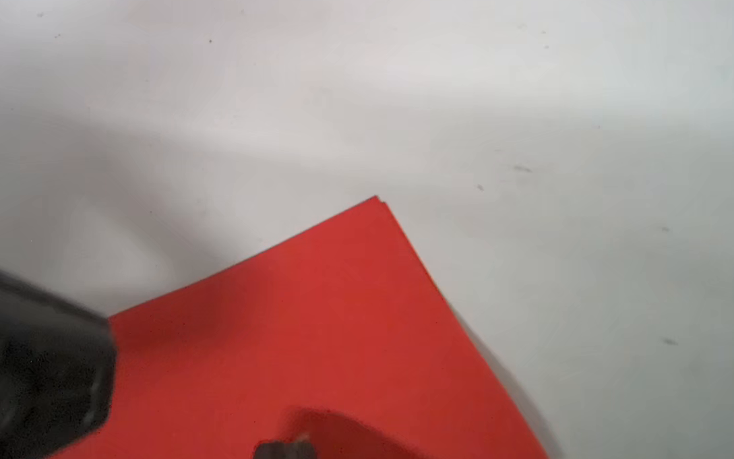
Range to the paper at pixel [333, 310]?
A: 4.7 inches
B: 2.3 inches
A
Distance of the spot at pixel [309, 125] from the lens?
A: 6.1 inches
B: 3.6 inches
A
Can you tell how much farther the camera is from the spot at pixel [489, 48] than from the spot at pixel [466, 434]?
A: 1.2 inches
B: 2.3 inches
B
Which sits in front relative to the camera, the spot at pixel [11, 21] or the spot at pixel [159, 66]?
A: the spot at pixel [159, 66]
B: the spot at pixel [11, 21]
A
